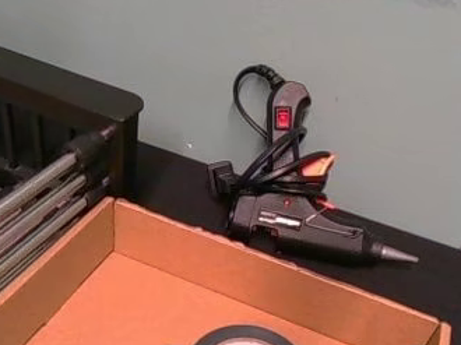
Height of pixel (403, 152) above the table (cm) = 6.2
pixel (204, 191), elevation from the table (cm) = 0.0
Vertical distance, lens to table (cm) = 24.6
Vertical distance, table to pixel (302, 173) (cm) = 4.9
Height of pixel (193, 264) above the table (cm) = 1.8
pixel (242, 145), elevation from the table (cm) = 2.7
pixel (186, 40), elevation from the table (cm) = 9.3
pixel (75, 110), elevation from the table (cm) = 8.3
